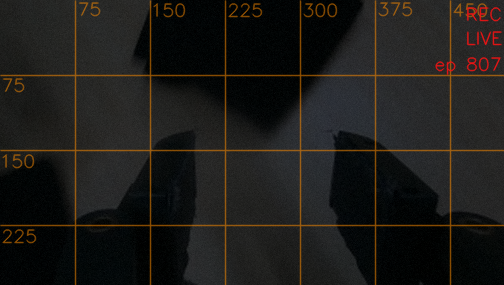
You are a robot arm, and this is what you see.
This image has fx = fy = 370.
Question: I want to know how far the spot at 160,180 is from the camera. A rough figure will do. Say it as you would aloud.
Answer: Eight centimetres

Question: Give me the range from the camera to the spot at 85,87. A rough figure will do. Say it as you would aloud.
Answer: Nineteen centimetres

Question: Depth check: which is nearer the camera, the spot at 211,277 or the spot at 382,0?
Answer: The spot at 211,277

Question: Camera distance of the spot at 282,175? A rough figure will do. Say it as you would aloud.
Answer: Seventeen centimetres

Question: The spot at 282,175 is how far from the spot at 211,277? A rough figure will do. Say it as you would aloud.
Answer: Five centimetres

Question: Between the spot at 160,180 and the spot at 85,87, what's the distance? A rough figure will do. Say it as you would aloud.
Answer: Fourteen centimetres

